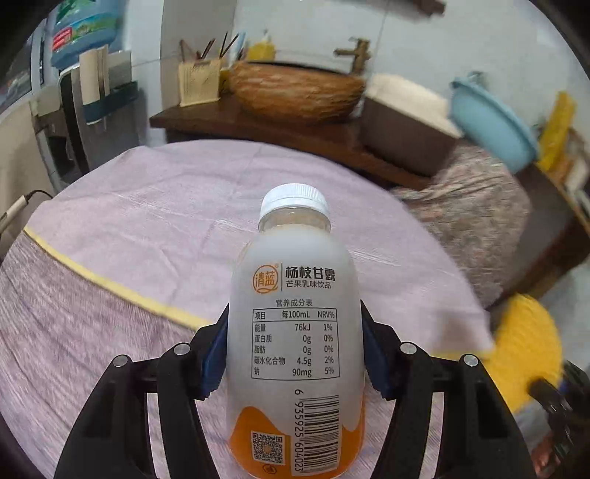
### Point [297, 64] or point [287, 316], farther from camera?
Point [297, 64].

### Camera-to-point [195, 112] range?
About 518 millimetres.

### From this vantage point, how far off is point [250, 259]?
About 95 millimetres.

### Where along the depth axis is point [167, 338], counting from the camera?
About 161 millimetres.

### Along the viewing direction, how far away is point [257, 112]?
About 498 millimetres.

